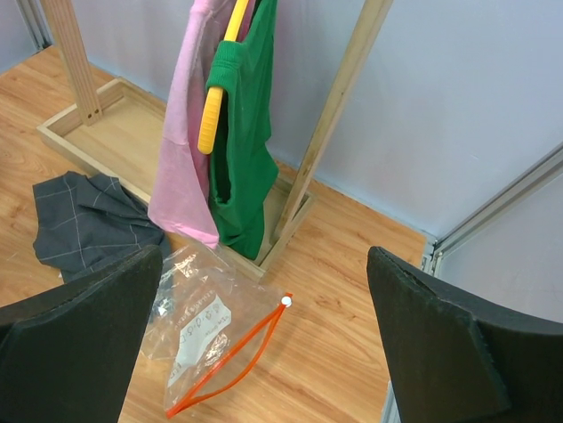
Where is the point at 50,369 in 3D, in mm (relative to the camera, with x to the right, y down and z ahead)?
(-52, 36, 77)

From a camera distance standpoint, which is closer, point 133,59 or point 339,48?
point 339,48

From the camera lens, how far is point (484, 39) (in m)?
0.52

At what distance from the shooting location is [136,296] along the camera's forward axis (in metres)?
0.12

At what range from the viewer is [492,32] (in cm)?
51.1

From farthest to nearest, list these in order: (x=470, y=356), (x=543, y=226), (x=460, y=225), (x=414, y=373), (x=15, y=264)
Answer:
1. (x=460, y=225)
2. (x=15, y=264)
3. (x=543, y=226)
4. (x=414, y=373)
5. (x=470, y=356)

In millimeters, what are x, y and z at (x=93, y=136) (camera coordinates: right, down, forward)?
(-430, -171, 783)

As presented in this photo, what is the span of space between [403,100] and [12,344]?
27.00 inches

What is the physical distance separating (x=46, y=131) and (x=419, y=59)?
29.17 inches

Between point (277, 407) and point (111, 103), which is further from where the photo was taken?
point (111, 103)

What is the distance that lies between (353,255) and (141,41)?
697 mm

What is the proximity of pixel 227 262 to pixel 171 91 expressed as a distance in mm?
382

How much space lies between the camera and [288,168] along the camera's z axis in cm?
87.2

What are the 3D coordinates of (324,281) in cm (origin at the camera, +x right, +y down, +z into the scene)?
(8.9, 14.6, 72.0)

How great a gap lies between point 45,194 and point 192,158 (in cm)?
47.4

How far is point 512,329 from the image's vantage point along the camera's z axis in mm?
62

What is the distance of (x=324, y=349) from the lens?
0.65 m

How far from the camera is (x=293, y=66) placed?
68.3 centimetres

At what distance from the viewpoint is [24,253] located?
62.3 cm

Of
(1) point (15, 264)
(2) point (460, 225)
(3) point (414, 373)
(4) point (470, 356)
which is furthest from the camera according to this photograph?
(2) point (460, 225)

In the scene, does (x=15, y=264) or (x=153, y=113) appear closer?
(x=15, y=264)

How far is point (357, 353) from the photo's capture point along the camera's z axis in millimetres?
655

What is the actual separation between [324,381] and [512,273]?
0.37 meters
